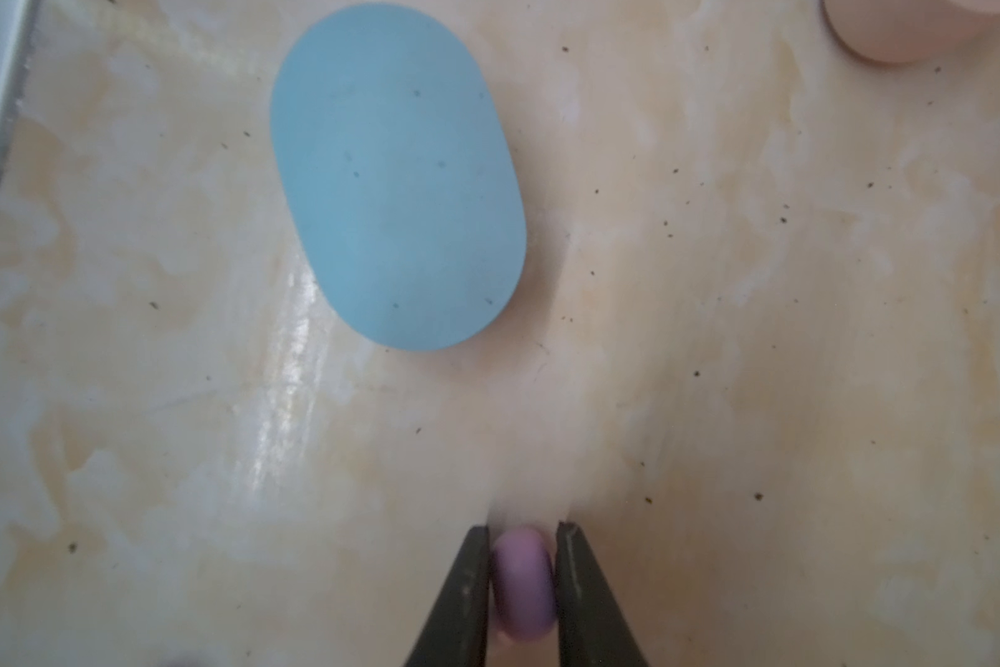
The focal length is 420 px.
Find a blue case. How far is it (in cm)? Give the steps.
Location: (396, 179)
Opposite edges: (291, 212), (506, 141)
Span in the image = √((506 - 291)² + (212 - 141)²) = 226 px
Actual span ≈ 3.9 cm
Distance = focal length · actual span / span in the image = 420 · 3.9 / 226 = 7.2 cm
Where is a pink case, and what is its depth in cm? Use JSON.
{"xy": [915, 9], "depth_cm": 8.8}
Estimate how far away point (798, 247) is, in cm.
10.6
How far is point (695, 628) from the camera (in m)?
0.11
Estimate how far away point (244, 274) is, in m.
0.10
